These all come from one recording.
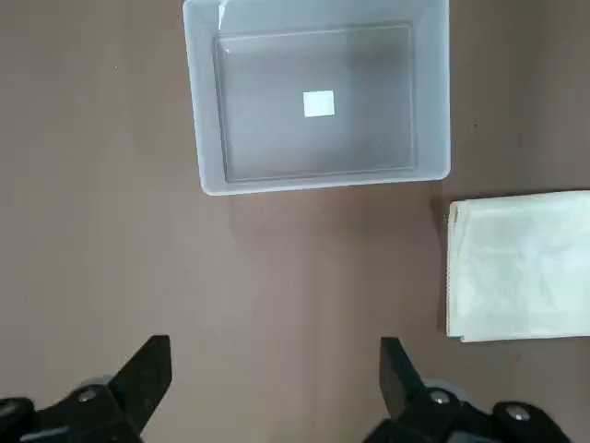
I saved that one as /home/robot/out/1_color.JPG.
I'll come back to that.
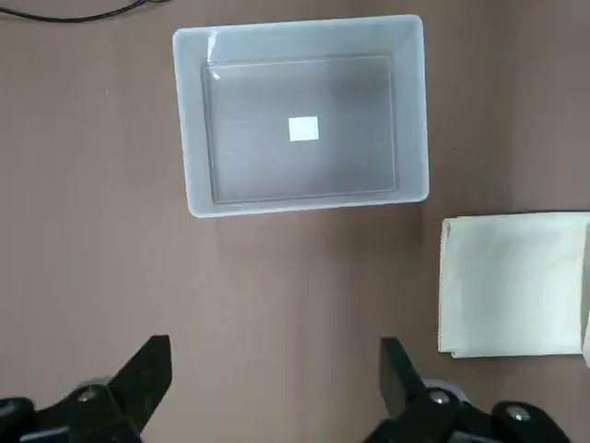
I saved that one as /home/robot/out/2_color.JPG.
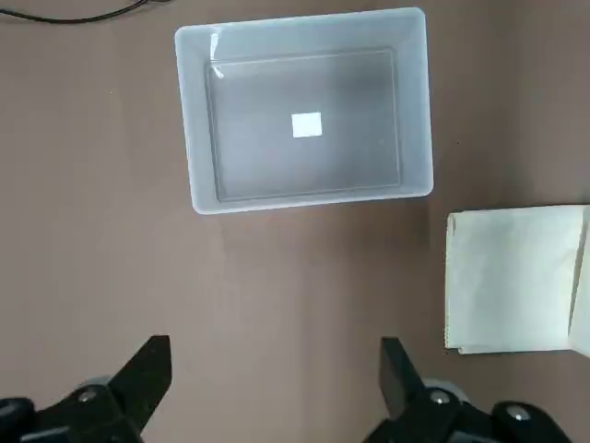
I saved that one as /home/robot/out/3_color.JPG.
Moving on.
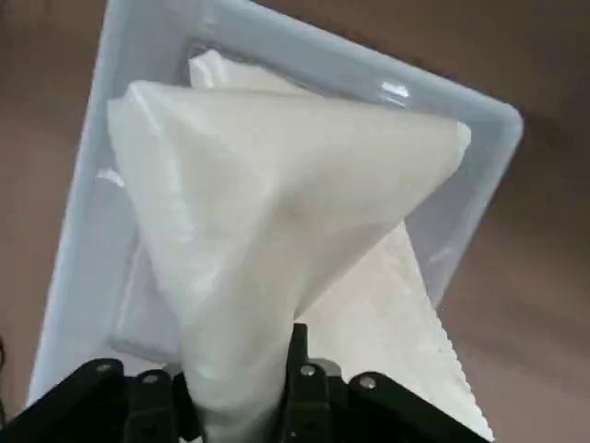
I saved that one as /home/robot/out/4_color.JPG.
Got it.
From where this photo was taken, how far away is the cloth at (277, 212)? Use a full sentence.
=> The distance from the camera to the cloth at (277, 212) is 13.1 centimetres.
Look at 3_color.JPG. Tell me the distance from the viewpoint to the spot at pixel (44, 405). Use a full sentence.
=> The spot at pixel (44, 405) appears at a camera distance of 60.7 centimetres.
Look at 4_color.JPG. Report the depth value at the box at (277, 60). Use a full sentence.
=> The box at (277, 60) has a depth from the camera of 27.6 centimetres.
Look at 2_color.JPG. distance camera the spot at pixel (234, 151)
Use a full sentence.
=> From where the picture was taken, the spot at pixel (234, 151) is about 56.9 centimetres away.
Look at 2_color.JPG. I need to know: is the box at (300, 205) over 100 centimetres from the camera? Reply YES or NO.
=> NO
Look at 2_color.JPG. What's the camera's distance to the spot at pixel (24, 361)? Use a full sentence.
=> The scene depth at the spot at pixel (24, 361) is 59.1 centimetres.
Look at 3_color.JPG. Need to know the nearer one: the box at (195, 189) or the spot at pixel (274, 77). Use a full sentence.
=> Weighing the box at (195, 189) against the spot at pixel (274, 77) for camera distance, the nearer is the box at (195, 189).
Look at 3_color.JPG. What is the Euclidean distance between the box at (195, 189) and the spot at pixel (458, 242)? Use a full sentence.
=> Between the box at (195, 189) and the spot at pixel (458, 242), the distance is 41.8 centimetres.
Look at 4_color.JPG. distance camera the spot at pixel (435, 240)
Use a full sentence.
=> The scene depth at the spot at pixel (435, 240) is 26.1 centimetres.
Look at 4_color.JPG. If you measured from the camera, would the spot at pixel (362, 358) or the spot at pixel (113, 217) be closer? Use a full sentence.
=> Of the two, the spot at pixel (362, 358) and the spot at pixel (113, 217), the one nearest the camera is the spot at pixel (362, 358).
